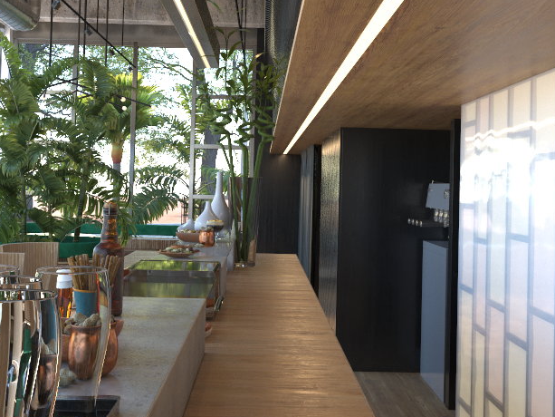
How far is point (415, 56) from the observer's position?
301 centimetres

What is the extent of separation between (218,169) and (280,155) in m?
1.04

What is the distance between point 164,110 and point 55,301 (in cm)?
1239

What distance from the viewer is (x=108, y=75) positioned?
9518mm

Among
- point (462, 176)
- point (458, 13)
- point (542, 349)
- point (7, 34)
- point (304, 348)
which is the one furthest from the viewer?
point (7, 34)

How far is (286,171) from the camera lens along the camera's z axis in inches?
505

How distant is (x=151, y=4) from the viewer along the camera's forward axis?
12072mm

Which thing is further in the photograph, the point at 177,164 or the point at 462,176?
the point at 177,164

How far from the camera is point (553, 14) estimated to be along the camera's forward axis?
88.0 inches

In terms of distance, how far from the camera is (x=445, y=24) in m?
2.41

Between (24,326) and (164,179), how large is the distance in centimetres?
1235

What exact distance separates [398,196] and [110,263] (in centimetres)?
514

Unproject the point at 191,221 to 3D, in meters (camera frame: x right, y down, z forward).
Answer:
(-0.50, 0.07, 4.71)

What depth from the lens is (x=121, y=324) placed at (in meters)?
1.56

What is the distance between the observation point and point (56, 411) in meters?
1.05

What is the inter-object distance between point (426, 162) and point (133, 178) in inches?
284

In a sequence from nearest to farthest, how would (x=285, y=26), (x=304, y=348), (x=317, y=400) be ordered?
(x=317, y=400)
(x=304, y=348)
(x=285, y=26)

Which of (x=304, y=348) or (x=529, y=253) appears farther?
(x=529, y=253)

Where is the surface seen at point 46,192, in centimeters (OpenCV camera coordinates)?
(-252, -18, 880)

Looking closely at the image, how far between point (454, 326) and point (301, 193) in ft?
20.6

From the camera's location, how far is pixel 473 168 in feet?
14.6

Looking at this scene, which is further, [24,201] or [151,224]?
[151,224]

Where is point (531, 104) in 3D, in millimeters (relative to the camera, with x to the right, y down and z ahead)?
(1107, -453, 3484)
